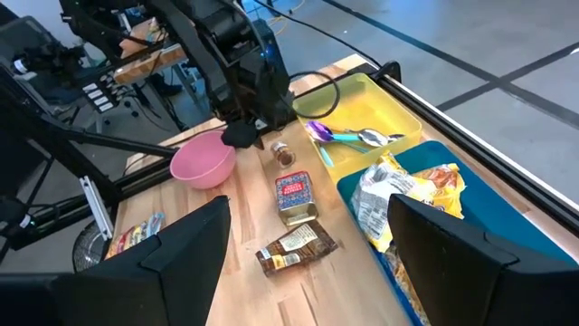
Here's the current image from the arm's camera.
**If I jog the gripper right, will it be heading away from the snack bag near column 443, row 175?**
nope

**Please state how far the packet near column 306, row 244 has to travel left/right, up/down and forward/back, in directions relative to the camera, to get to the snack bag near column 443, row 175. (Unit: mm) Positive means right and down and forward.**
196, -116, -61

